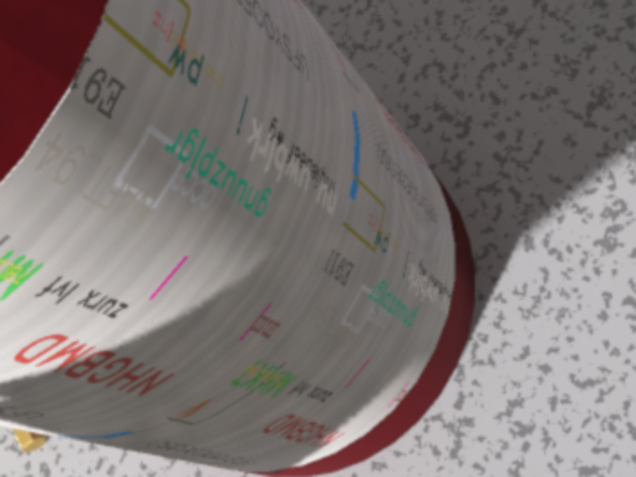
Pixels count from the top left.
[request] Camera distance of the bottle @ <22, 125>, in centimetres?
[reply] It's roughly 7.6 cm from the lens.
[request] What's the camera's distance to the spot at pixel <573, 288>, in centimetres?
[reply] 17.6 cm from the camera.
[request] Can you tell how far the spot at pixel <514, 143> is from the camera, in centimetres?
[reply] 18.7 cm, roughly.
